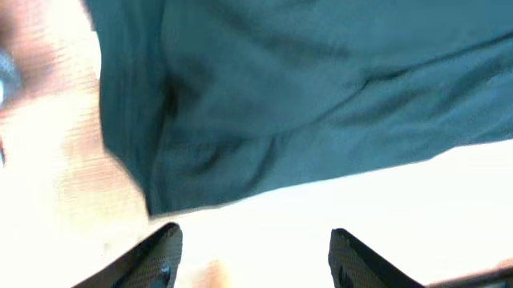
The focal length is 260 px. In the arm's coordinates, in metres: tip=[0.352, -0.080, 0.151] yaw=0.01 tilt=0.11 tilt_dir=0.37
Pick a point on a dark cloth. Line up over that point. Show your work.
Dark cloth: at (304, 95)
Going straight down, the gripper lands at: (239, 113)
Gap right in the picture ≈ 0.060 m
Gap up in the picture ≈ 0.015 m
Picture right, in the arm's axes = (cos(yaw), sin(yaw)) = (cos(0.01), sin(0.01)) = (1.000, 0.010)
Picture up, in the arm's axes = (-sin(yaw), cos(yaw)) = (-0.010, 1.000)
Move = gap right × picture right + gap up × picture up = 0.060 × (1.000, 0.010) + 0.015 × (-0.010, 1.000) = (0.060, 0.016) m
New position = tip + move = (0.352, -0.080) + (0.060, 0.016) = (0.412, -0.064) m
Length of the move = √(0.060² + 0.016²) = 0.062 m
Already lined up (within 0.02 m)? 0.062 ≥ 0.02, so no
